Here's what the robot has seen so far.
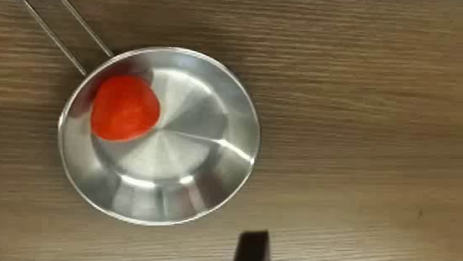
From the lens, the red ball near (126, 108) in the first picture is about 16.1 inches away.
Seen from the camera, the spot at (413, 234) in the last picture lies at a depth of 20.9 inches.
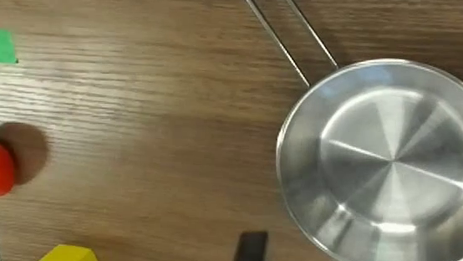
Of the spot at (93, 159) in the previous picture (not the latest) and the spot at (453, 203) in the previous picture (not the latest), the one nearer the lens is the spot at (93, 159) in the previous picture (not the latest).
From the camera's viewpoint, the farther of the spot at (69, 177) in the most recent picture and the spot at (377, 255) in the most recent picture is the spot at (69, 177) in the most recent picture.
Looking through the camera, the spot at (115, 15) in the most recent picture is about 15.9 inches away.
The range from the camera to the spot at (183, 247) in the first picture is 19.6 inches.
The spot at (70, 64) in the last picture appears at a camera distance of 16.9 inches.
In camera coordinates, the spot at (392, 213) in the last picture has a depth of 14.5 inches.
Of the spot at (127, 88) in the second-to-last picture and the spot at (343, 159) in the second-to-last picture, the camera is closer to the spot at (127, 88) in the second-to-last picture.
